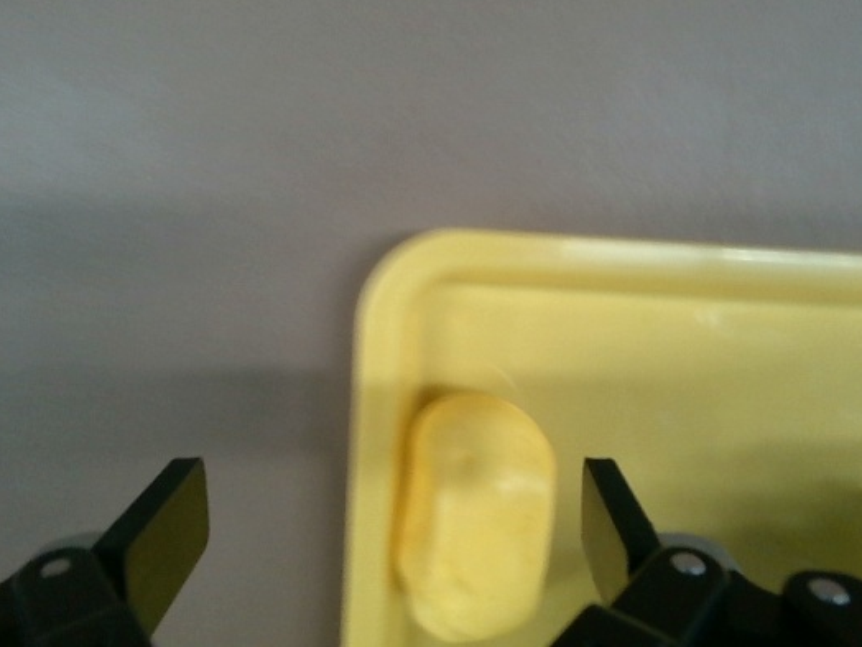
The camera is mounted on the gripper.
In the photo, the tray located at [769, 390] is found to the right of the gripper.
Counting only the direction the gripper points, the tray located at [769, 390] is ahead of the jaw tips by 108 mm.
